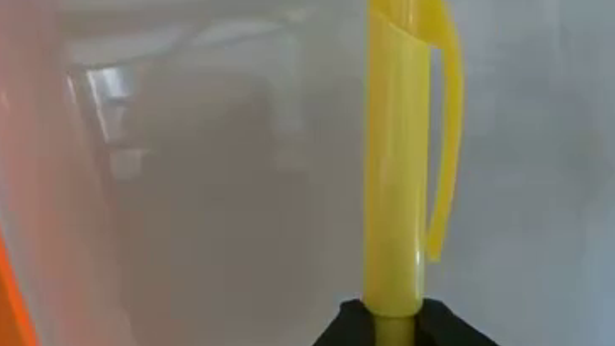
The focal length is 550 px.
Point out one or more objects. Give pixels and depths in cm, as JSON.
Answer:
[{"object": "yellow pen", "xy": [396, 167], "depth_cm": 9.6}]

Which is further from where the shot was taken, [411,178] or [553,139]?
[553,139]

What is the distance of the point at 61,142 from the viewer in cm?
11.0

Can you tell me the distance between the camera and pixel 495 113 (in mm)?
125

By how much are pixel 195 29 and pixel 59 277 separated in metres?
0.06

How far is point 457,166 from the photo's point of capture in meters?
0.12

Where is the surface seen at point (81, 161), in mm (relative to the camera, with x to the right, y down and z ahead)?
(-44, -2, 111)

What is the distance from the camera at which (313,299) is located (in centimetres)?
12.1

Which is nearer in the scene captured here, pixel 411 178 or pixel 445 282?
pixel 411 178

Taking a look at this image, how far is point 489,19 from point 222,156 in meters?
0.07

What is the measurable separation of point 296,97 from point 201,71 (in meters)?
0.02

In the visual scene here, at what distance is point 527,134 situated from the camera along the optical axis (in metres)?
0.13

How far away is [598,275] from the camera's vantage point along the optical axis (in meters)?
0.13

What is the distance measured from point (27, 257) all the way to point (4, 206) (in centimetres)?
1.1

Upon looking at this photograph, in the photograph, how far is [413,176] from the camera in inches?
3.79

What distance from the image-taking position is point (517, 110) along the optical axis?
0.12 m

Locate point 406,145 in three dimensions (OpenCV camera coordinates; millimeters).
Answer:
(17, -5, 96)
